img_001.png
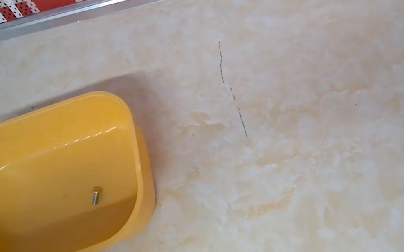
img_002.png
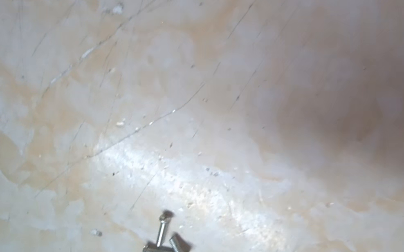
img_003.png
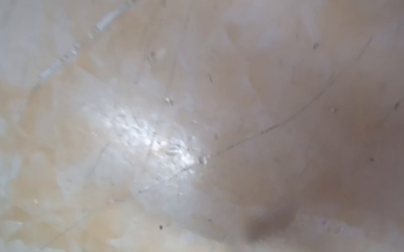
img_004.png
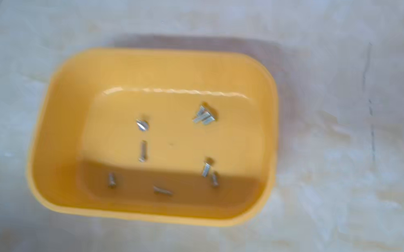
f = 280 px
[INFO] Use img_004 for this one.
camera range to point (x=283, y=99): 33.8cm
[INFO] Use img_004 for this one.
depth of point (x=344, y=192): 29.1cm
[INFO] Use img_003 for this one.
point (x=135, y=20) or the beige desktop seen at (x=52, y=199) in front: point (x=135, y=20)
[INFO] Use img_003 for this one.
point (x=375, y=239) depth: 9.9cm
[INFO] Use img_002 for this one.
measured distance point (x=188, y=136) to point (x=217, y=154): 2.2cm
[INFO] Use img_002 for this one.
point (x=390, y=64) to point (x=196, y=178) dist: 13.5cm
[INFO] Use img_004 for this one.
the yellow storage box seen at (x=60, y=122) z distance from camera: 32.9cm
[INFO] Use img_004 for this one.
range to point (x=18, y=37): 43.8cm
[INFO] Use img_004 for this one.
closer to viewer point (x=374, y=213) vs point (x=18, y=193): point (x=374, y=213)
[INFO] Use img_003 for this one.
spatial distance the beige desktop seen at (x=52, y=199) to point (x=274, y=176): 9.1cm
